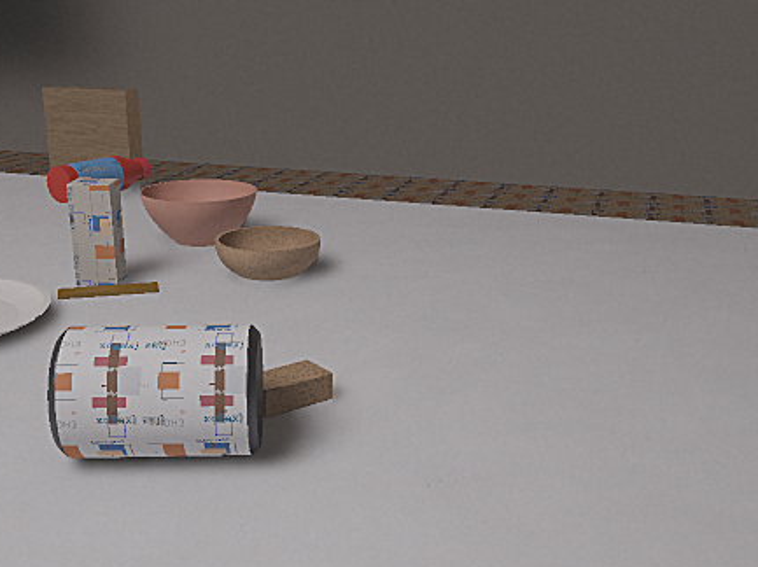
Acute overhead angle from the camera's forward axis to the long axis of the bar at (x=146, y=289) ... 74°
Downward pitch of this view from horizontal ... 17°
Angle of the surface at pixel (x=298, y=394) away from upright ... 0°
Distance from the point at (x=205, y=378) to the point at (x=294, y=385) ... 10.1 cm
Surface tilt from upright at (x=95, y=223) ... 0°
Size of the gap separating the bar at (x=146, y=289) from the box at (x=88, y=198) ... 0.8 cm
